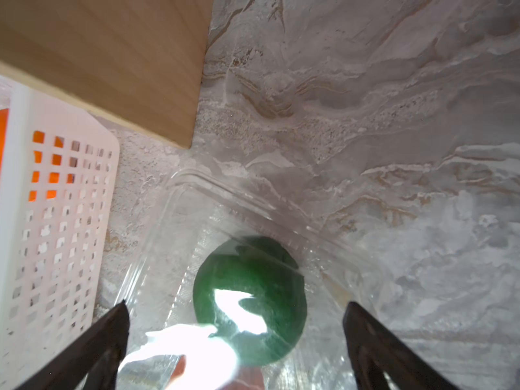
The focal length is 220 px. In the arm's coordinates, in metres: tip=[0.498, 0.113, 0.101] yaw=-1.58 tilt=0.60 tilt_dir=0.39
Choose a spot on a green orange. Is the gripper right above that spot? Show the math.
Green orange: at (276, 270)
Where the gripper would land: (246, 295)
Offset right in the image: about 0.016 m
Offset up in the image: about 0.012 m
Image right, in the arm's axes = (cos(yaw), sin(yaw)) = (cos(-1.58), sin(-1.58)) = (-0.009, -1.000)
Image up, in the arm's axes = (-sin(yaw), cos(yaw)) = (1.000, -0.009)
Move = offset right * image right + offset up * image up = 0.016 * (-0.009, -1.000) + 0.012 * (1.000, -0.009) = (0.012, -0.016) m
Goal = tip + move = (0.498, 0.113) + (0.012, -0.016) = (0.510, 0.097) m
Distance to move = sqrt(0.012^2 + (-0.016)^2) = 0.02000 m
Lined up (within 0.02 m)? 0.02000 >= 0.02, so no
